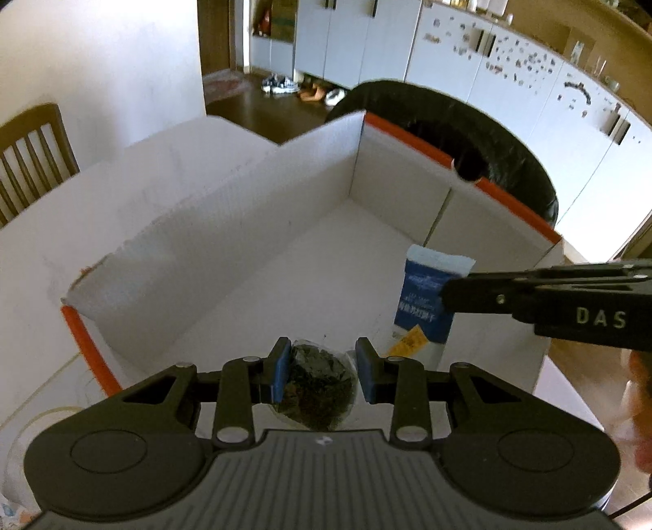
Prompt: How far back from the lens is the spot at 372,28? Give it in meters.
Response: Its depth is about 1.431 m.

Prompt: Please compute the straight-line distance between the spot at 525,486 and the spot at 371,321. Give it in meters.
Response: ~0.213 m

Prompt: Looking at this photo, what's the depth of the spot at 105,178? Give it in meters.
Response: 0.329 m or so.

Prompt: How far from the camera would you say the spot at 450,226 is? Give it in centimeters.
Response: Close to 26.0 cm.

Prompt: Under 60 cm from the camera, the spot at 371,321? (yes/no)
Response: Yes.

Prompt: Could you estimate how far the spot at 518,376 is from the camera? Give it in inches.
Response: Its depth is about 5.4 in.

